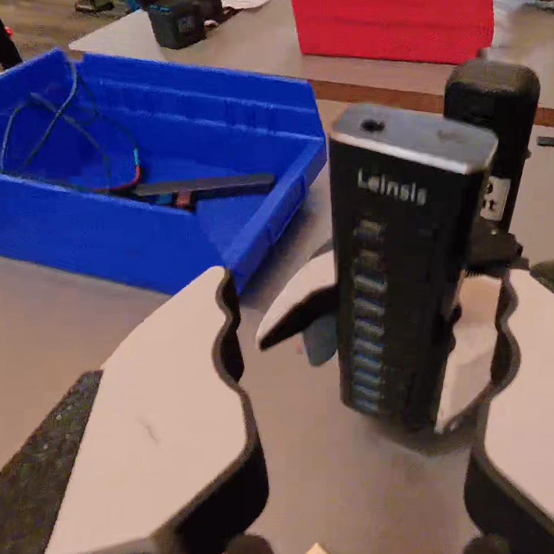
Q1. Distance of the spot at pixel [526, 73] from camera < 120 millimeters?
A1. No

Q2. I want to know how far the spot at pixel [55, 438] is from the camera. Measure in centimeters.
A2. 8.2 centimeters

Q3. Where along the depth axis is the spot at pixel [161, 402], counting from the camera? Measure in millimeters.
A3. 85 millimeters

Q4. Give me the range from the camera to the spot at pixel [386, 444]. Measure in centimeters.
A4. 27.6 centimeters

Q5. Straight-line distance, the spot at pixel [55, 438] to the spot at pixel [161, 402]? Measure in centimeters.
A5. 1.6 centimeters

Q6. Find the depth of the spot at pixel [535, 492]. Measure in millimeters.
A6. 57 millimeters

